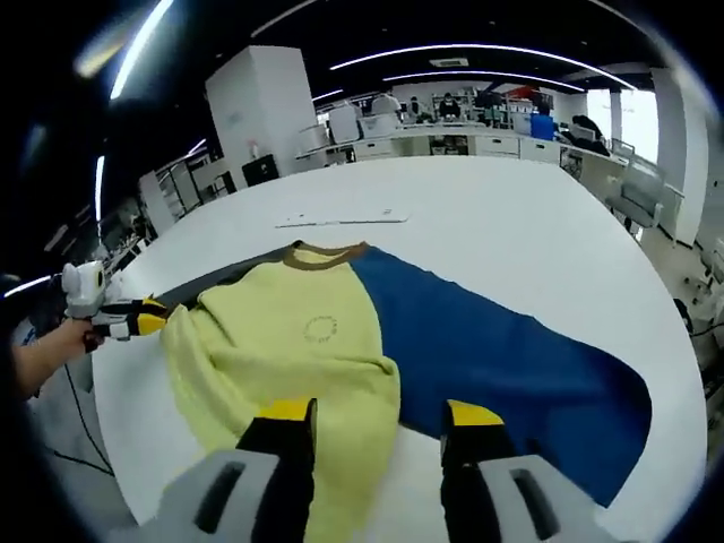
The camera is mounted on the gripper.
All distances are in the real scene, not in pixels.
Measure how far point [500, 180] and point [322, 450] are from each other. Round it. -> 59 centimetres
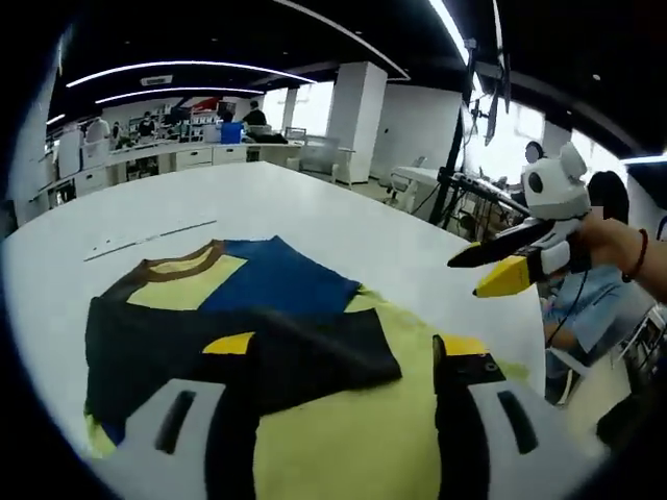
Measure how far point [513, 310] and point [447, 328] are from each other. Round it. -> 16 centimetres
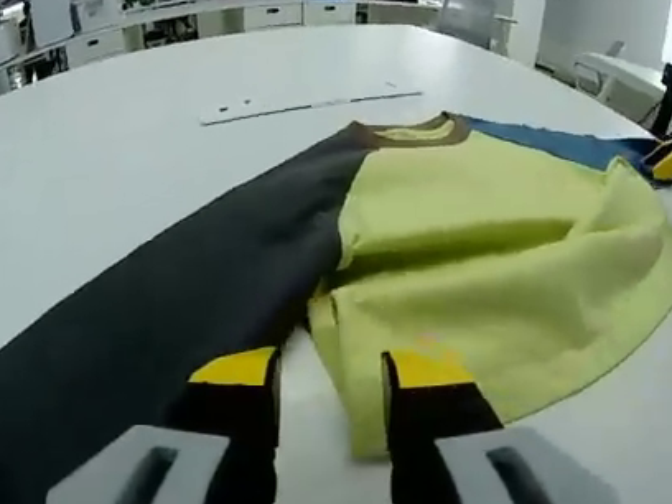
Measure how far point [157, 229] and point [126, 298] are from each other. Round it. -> 6 centimetres
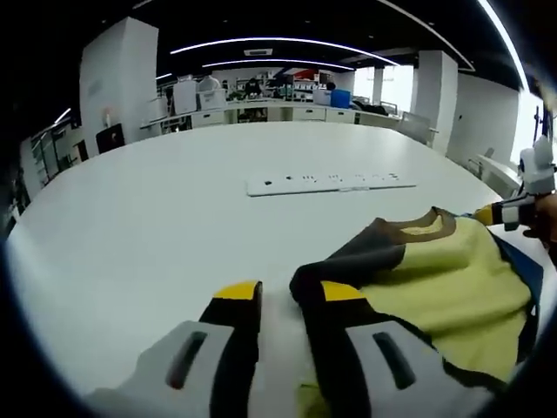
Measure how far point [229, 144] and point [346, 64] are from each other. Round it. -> 679 centimetres
